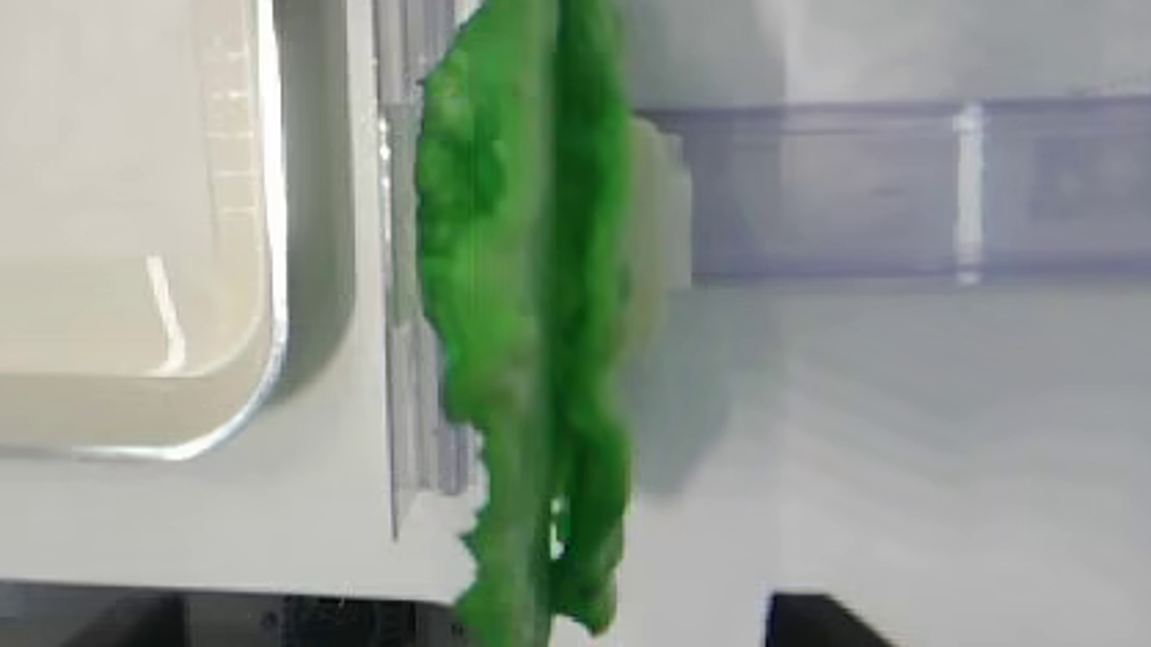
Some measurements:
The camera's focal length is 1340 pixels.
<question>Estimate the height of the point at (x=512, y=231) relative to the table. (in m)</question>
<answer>0.12</answer>
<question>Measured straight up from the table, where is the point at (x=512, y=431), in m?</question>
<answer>0.12</answer>
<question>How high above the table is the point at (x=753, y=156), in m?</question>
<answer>0.00</answer>
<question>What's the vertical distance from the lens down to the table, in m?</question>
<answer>0.27</answer>
